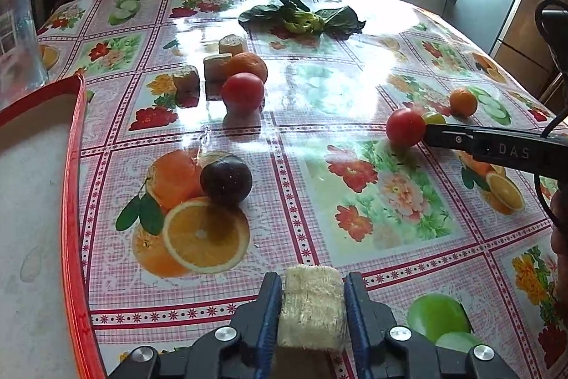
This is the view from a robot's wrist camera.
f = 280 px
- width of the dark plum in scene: 3 cm
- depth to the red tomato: 19 cm
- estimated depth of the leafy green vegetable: 30 cm
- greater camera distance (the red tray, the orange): the orange
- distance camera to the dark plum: 14 cm
